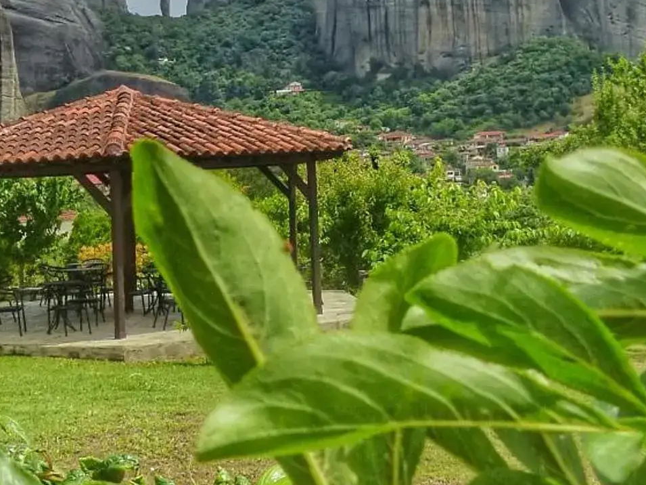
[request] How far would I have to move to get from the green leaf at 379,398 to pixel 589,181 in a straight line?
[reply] 2.0 inches
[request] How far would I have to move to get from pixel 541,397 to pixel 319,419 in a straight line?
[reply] 1.4 inches
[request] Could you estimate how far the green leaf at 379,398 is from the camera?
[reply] 9.6 inches
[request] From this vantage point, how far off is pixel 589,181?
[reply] 9.7 inches
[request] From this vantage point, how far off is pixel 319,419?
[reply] 9.6 inches
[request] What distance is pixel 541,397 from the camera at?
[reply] 9.6 inches
